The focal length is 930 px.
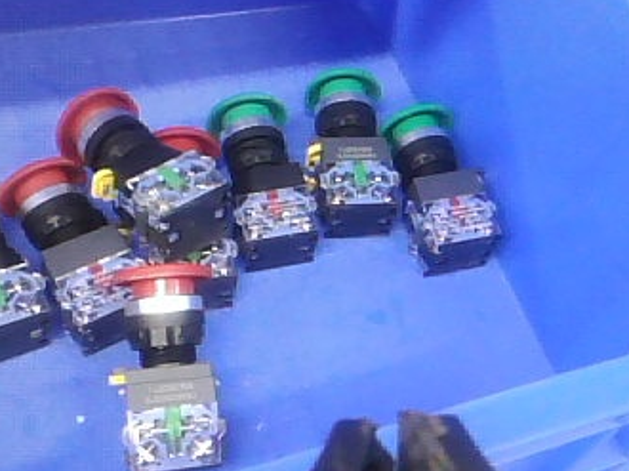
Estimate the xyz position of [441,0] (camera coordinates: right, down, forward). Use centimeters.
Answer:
(6.2, -11.4, 45.7)

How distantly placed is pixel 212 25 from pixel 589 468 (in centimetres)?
31.7

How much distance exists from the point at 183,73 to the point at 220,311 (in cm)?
14.1

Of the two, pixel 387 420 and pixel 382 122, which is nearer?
pixel 387 420

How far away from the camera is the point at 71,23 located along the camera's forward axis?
48.9 centimetres

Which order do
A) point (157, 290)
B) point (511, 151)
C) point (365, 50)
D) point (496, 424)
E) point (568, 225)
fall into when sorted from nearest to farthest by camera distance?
point (496, 424)
point (157, 290)
point (568, 225)
point (511, 151)
point (365, 50)

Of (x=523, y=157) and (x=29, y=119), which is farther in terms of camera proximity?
(x=29, y=119)

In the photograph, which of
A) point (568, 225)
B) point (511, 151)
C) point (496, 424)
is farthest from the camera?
point (511, 151)

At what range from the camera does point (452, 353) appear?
0.42 m

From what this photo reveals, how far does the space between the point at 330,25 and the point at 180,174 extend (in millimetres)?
182

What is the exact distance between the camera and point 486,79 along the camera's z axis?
1.410 ft

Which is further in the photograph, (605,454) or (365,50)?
(365,50)

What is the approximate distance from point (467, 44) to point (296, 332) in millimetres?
157

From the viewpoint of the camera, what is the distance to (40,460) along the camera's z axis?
1.210 feet

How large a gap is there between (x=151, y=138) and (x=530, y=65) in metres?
0.16

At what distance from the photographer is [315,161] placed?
0.45 metres

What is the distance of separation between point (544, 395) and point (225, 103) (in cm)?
25.1

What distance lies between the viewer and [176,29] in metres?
0.51

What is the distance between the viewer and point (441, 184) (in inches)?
17.05

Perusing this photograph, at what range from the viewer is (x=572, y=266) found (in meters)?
0.39

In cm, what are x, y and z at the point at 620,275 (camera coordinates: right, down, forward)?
(12.1, 1.6, 36.1)

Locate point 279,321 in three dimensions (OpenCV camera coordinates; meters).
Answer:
(-0.016, 0.038, 0.416)

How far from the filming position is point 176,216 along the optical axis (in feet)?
1.22
